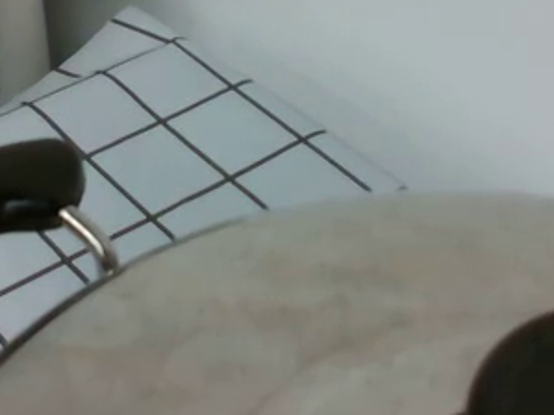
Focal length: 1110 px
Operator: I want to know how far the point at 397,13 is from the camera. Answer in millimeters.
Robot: Maybe 479mm.
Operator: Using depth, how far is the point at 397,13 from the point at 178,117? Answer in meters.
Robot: That's roughly 0.105m.
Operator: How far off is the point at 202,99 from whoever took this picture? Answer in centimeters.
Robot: Approximately 50.6cm.
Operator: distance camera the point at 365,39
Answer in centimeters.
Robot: About 49.8cm from the camera.
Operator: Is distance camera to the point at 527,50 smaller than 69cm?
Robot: yes
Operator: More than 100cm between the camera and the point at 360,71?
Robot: no
